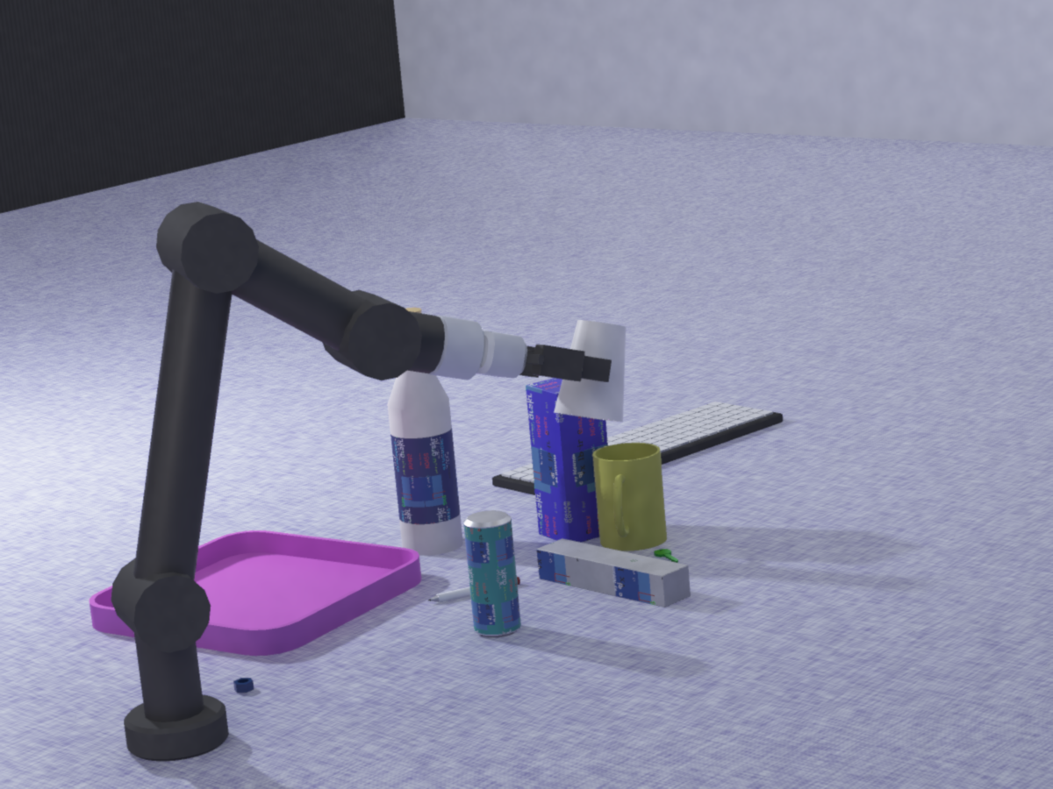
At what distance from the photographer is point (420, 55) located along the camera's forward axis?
6.863 metres

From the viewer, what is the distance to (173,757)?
2614mm

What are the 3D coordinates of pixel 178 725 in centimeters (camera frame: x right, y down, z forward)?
(-34.9, 33.2, 261.6)

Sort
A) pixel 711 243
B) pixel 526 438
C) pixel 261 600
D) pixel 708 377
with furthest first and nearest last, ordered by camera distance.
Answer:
pixel 711 243 → pixel 708 377 → pixel 526 438 → pixel 261 600

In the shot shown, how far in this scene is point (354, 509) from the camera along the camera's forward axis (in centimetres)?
342.6

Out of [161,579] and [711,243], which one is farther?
[711,243]

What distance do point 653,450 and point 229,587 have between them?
21.25 inches

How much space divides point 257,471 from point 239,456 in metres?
0.094

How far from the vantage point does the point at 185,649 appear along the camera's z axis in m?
2.620

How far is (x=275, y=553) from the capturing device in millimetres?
3256

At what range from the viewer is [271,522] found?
134.02 inches

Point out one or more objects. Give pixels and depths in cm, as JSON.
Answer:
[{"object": "box", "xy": [563, 465], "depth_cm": 316.9}, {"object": "nut", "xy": [243, 685], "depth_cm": 278.9}]

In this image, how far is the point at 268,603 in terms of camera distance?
306.8 cm

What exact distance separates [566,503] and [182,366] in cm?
74.5

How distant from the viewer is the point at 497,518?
9.416 ft

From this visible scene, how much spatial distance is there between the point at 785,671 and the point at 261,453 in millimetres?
1233

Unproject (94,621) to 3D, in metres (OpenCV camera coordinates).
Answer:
(-0.503, 0.265, 3.038)

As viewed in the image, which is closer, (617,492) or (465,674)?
(465,674)
